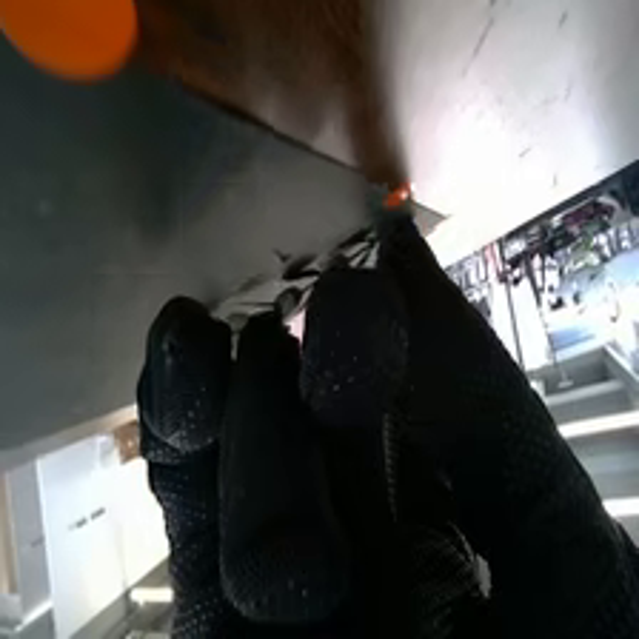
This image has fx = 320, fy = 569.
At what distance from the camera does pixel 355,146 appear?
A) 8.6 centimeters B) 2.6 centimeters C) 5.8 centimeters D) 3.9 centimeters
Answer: A
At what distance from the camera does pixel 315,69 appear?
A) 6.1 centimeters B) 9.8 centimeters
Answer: A
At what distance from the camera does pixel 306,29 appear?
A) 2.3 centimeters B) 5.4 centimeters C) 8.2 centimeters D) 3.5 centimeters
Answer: B
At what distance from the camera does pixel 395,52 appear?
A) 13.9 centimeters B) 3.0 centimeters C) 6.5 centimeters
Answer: C
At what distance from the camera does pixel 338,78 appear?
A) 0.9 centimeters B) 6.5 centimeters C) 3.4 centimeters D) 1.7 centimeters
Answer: B
